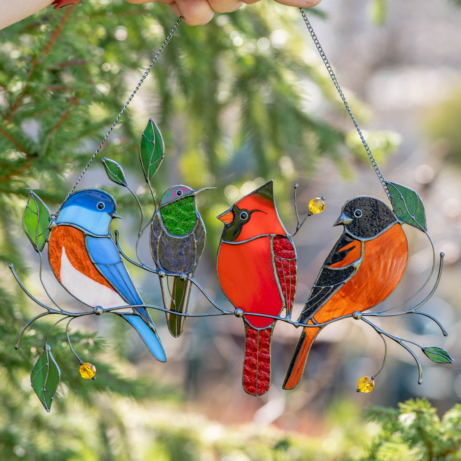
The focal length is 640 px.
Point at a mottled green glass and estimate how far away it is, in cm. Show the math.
Location: (179, 216)
Edges: (170, 232), (190, 196)
Apparent size = √((190 - 170)² + (232 - 196)²) = 41 px
Real size ≈ 2.5 cm
Distance from the camera = focal length × real size / apparent size = 640 × 2.5 / 41 = 39.0 cm
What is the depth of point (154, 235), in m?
0.39
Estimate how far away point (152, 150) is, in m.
0.39
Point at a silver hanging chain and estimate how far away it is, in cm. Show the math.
Location: (345, 102)
Edges: (301, 7), (389, 199)
Apparent size = √((389 - 301)² + (199 - 7)²) = 211 px
Real size ≈ 12.9 cm
Distance from the camera = focal length × real size / apparent size = 640 × 12.9 / 211 = 39.1 cm
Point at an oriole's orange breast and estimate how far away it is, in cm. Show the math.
Location: (371, 276)
Edges: (321, 322), (406, 235)
Apparent size = √((406 - 321)² + (322 - 235)²) = 122 px
Real size ≈ 7.2 cm
Distance from the camera = focal length × real size / apparent size = 640 × 7.2 / 122 = 37.8 cm
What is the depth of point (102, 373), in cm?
50.1
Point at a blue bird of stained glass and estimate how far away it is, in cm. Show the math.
Location: (97, 262)
Edges: (65, 201), (160, 360)
Apparent size = √((160 - 65)² + (360 - 201)²) = 185 px
Real size ≈ 11.3 cm
Distance from the camera = focal length × real size / apparent size = 640 × 11.3 / 185 = 39.1 cm
